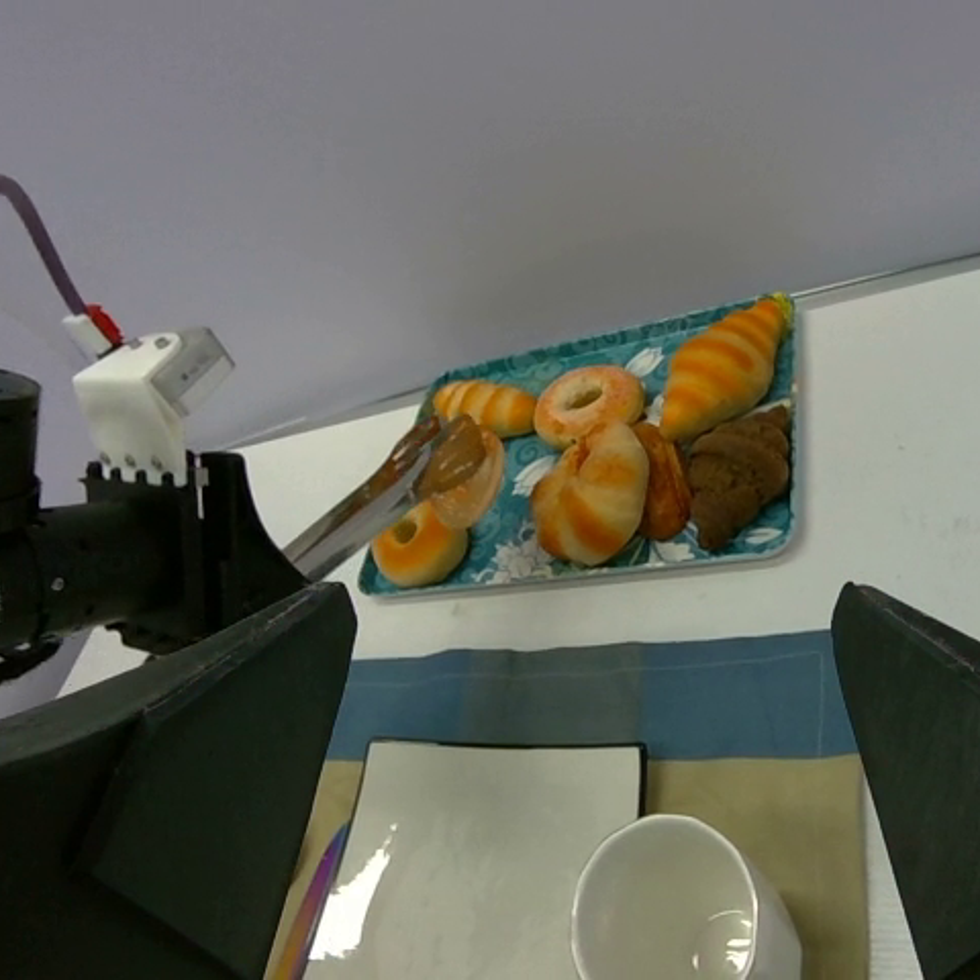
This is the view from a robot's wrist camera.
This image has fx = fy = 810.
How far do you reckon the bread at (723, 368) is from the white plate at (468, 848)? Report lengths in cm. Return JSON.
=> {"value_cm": 37.3}
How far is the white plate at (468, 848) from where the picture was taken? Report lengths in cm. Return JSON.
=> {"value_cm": 49.2}
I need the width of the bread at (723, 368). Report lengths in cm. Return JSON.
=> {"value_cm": 6.9}
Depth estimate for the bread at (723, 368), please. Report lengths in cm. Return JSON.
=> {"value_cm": 60.2}
